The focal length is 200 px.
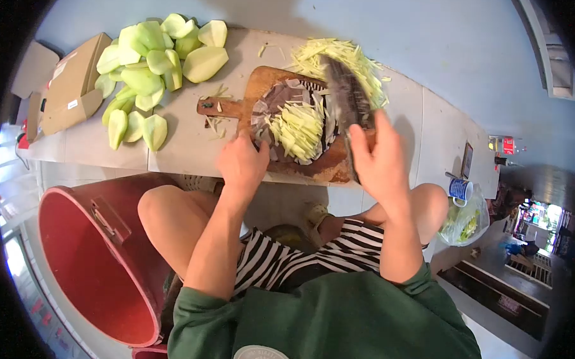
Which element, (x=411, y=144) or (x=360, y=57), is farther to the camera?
(x=411, y=144)

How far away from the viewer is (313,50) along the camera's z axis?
39.7cm

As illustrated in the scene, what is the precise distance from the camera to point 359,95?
8.14 inches

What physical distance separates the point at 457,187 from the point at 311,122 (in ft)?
2.219

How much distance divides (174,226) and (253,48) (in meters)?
0.423

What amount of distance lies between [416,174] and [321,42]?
512 mm

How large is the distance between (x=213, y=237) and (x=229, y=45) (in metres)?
0.435

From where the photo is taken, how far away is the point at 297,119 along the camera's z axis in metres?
0.393

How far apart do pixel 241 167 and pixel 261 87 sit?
0.196 m

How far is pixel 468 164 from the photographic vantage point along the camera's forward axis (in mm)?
617

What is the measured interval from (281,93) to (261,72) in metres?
0.069

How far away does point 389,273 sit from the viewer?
284mm

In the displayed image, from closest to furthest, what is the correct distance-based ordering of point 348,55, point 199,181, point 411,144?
1. point 348,55
2. point 411,144
3. point 199,181

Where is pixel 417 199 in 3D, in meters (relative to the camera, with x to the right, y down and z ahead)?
(0.305, 0.048, 0.383)

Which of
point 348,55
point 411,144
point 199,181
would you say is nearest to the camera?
point 348,55

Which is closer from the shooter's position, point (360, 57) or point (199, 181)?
point (360, 57)

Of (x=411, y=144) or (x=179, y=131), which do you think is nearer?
(x=179, y=131)

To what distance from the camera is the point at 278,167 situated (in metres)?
0.427

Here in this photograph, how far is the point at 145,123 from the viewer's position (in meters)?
0.336

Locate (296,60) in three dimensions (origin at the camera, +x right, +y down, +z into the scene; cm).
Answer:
(1.9, -29.2, 41.4)

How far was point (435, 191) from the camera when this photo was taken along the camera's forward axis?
378 millimetres

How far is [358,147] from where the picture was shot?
0.235 m

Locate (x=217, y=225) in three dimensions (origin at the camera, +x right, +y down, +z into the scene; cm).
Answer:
(-11.0, 7.2, 28.7)
